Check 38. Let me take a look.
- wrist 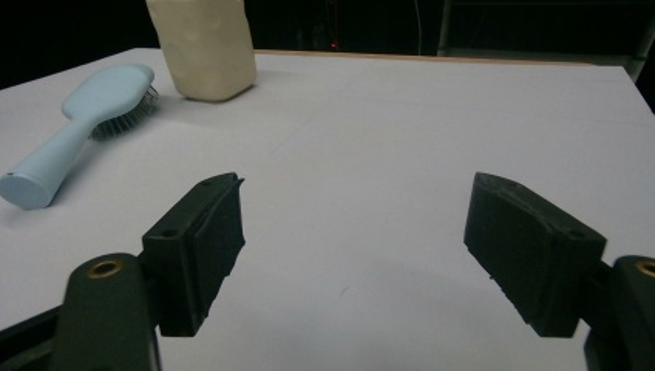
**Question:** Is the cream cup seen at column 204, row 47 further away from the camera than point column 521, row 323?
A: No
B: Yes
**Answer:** B

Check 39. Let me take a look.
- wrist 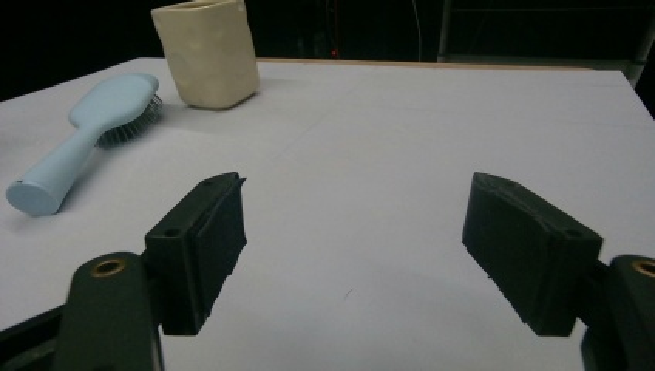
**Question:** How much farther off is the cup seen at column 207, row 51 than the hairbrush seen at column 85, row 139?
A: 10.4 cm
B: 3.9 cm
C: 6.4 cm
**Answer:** C

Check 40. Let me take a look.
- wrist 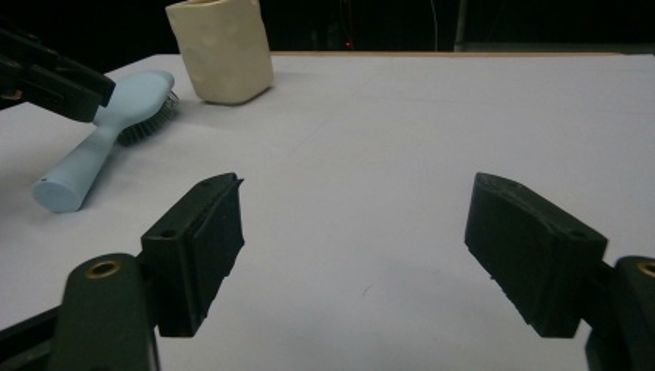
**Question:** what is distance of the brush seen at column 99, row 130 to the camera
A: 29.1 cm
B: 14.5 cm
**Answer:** A

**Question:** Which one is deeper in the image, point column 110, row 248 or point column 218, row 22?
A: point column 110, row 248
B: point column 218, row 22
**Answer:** B

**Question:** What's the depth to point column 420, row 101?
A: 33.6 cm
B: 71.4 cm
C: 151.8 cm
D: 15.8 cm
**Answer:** A

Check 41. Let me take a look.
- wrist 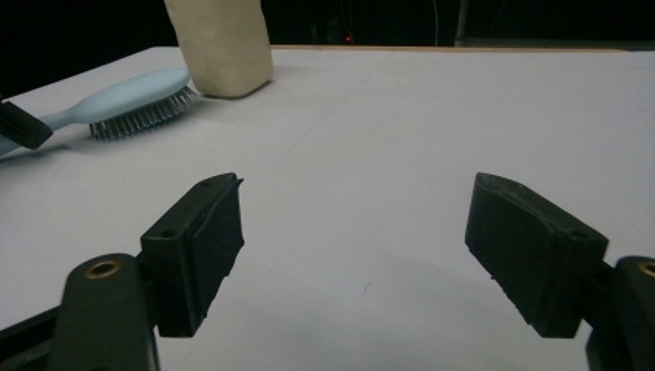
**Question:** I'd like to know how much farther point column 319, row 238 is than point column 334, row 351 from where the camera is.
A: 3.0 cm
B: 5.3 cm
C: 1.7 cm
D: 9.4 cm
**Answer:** B

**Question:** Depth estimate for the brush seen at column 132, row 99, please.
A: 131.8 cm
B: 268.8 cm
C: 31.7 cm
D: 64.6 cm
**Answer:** C

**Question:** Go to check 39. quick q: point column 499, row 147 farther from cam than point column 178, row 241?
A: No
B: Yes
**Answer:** B

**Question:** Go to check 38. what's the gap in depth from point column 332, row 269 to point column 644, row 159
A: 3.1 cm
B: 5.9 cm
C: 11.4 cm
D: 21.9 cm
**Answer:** B

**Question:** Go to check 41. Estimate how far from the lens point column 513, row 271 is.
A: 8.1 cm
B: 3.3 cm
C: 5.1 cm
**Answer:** A

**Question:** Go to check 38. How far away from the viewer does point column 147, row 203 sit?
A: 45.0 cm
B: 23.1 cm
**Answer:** B

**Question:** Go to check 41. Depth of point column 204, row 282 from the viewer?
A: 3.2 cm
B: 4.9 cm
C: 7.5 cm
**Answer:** C

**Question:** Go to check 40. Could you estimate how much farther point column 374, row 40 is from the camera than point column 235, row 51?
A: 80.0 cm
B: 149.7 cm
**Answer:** B

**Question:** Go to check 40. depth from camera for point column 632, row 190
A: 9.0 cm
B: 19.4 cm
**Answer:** B

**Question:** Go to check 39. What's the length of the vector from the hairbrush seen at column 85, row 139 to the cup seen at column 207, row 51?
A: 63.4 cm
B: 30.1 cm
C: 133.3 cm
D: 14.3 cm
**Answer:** D

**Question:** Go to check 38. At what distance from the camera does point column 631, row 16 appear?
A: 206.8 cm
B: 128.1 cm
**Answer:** B

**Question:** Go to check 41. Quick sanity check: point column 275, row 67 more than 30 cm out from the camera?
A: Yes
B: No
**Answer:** A

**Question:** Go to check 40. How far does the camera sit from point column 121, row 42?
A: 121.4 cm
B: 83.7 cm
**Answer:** A

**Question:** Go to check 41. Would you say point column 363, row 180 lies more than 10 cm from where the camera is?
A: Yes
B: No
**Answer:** A

